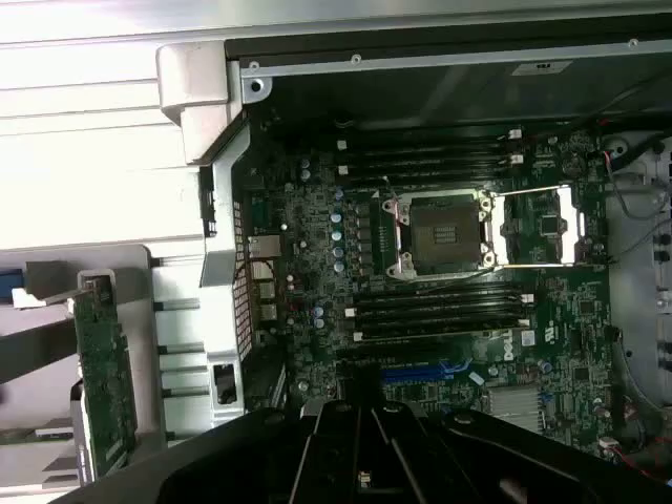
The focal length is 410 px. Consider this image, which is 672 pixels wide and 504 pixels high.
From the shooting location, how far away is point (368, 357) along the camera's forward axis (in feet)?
1.165

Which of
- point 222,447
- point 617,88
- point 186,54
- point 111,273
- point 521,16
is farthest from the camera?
point 521,16

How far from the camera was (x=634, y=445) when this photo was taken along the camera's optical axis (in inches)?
14.28

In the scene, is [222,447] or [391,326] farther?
[391,326]

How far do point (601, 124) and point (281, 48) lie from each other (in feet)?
0.967

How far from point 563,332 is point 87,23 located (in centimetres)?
49.9

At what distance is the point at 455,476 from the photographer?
0.076 meters

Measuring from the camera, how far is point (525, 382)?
14.13 inches

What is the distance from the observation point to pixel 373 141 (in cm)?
34.7

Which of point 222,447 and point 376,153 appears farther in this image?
point 376,153

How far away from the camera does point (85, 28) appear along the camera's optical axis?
1.184ft

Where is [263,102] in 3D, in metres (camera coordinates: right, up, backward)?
(-0.036, 0.078, -0.207)

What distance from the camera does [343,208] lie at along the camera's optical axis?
1.151 feet

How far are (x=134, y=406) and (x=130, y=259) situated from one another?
0.420ft

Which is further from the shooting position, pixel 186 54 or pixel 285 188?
pixel 285 188

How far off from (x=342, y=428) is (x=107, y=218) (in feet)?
1.140

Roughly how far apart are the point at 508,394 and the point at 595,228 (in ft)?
0.534

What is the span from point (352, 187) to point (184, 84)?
0.175 meters

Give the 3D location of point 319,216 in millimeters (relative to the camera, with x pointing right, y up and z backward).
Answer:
(-13, 34, -351)

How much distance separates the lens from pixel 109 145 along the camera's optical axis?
1.198 feet

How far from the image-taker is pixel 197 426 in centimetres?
37.4

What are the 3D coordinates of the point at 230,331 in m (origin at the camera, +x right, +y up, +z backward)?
(-0.051, -0.036, -0.202)

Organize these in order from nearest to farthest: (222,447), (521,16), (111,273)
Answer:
(222,447)
(111,273)
(521,16)
